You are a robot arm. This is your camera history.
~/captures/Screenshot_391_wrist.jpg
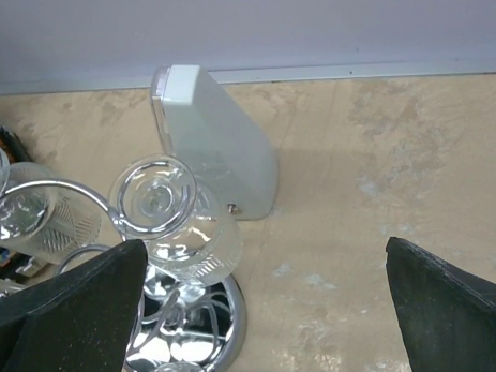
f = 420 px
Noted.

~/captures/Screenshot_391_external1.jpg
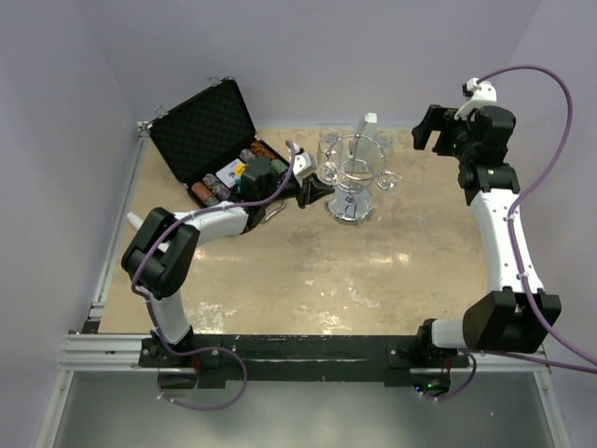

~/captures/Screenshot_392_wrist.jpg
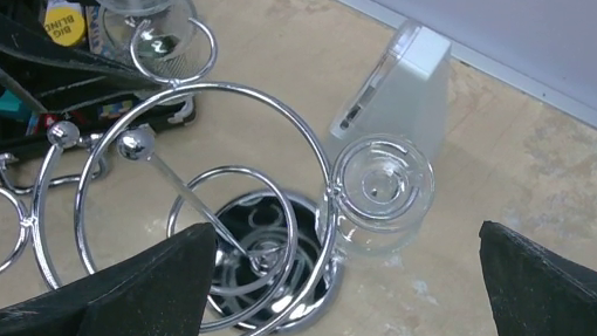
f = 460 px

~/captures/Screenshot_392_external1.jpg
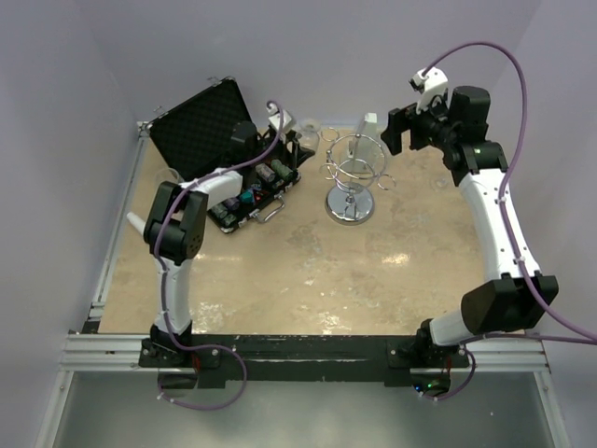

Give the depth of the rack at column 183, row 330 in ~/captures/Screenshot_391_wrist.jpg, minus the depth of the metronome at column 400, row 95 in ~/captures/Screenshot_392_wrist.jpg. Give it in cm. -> 9.8 cm.
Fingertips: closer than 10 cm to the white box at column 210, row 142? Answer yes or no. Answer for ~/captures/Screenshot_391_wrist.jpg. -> No.
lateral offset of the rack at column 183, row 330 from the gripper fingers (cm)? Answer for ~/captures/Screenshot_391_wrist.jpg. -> Left 8.5 cm.
